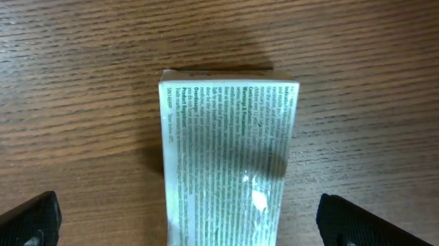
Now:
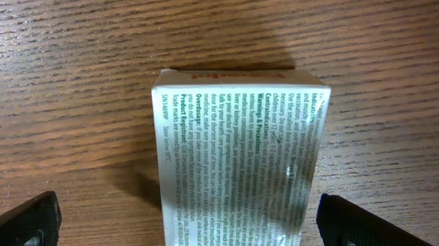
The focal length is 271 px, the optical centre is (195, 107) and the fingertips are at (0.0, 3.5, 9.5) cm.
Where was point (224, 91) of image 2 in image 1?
[216, 85]
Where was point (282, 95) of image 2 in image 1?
[262, 88]
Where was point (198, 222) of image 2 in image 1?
[195, 195]
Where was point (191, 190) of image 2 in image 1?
[190, 167]
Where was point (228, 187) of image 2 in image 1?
[220, 164]
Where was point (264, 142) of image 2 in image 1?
[248, 126]
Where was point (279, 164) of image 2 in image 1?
[260, 144]
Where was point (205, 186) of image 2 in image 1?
[201, 163]
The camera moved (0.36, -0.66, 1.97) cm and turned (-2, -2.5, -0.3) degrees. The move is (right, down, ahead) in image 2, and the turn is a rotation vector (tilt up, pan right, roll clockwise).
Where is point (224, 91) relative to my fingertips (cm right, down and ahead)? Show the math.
Match in image 1: (216, 85)
Lens distortion: small
Without the rotation = (216, 85) rotated by (2, 2.5, 0.3) degrees = (228, 75)
Disparity in y = 75 - 91 = -16 px
Pixels from centre = 75 - 107 = -32 px
Depth = (focal length × move down - pixels from centre × move ahead) / disparity = (271 × (-0.66) - (-32) × 1.97) / (-16) = (-178.86 - (-63.04)) / (-16) = -115.82 / (-16) = 7.2 cm
Right of the camera = (x - centre x) × depth / focal length = (224 - 195) × 7.2 / 271 = 0.8 cm
Down from the camera = (y - centre y) × depth / focal length = (91 - 107) × 7.2 / 271 = -0.4 cm
Offset = (right, down, depth) - fingertips = (0.8, -0.4, 7.2) - (0.0, 3.5, 9.5) = (0.8, -3.9, -2.3) cm
Between the fingers? no
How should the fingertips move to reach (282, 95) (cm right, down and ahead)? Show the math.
Match in image 1: (262, 88)
Lens distortion: small
Without the rotation = (262, 88) rotated by (2, 2.5, 0.3) degrees = (275, 79)
Disparity in y = 79 - 95 = -16 px
Pixels from centre = 79 - 107 = -28 px
Depth = (focal length × move down - pixels from centre × move ahead) / disparity = (271 × (-0.66) - (-28) × 1.97) / (-16) = (-178.86 - (-55.16)) / (-16) = -123.7 / (-16) = 7.7 cm
Right of the camera = (x - centre x) × depth / focal length = (282 - 195) × 7.7 / 271 = 2.5 cm
Down from the camera = (y - centre y) × depth / focal length = (95 - 107) × 7.7 / 271 = -0.3 cm
Offset = (right, down, depth) - fingertips = (2.5, -0.3, 7.7) - (0.0, 3.5, 9.5) = (2.5, -3.8, -1.8) cm
Between the fingers? no
